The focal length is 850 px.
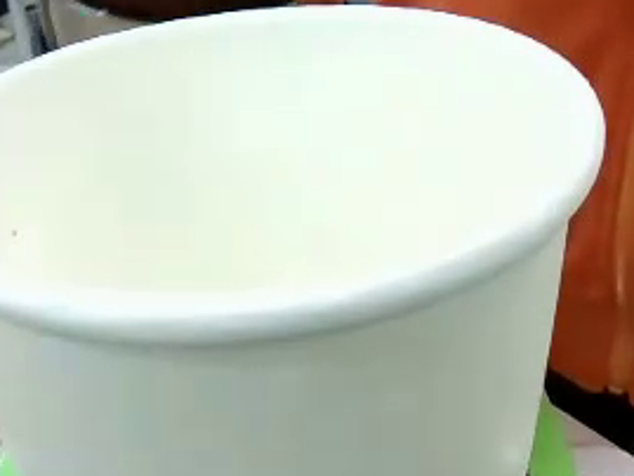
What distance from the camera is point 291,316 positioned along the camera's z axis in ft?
0.212

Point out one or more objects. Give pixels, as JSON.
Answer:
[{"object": "cup", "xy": [255, 335]}]

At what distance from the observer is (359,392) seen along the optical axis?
72mm

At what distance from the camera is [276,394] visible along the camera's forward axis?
0.070 metres

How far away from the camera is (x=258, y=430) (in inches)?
2.83
